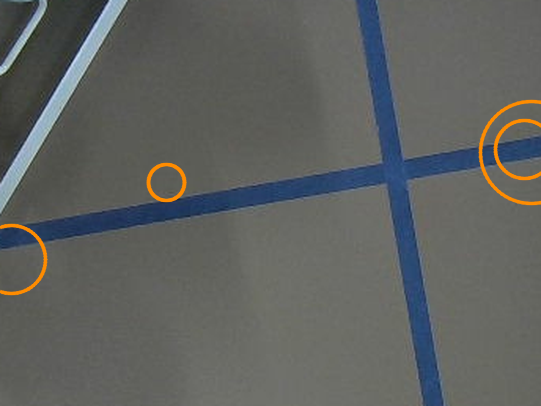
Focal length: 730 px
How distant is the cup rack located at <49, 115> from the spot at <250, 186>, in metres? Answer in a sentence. They're about 0.109 m apart.
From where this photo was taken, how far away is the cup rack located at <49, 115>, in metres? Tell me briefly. Somewhere near 0.393 m.
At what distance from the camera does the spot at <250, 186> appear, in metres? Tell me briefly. Roughly 0.380 m.
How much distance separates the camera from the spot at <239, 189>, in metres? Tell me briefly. Maybe 0.380 m.
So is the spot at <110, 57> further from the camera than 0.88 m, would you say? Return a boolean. false
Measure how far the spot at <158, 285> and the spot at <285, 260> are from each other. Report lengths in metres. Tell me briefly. 0.067 m
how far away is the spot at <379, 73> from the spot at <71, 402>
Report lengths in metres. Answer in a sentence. I'd say 0.232 m.
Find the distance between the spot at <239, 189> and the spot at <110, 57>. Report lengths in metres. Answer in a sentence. I'd say 0.094 m.
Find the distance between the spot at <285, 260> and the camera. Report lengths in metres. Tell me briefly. Maybe 0.375 m.
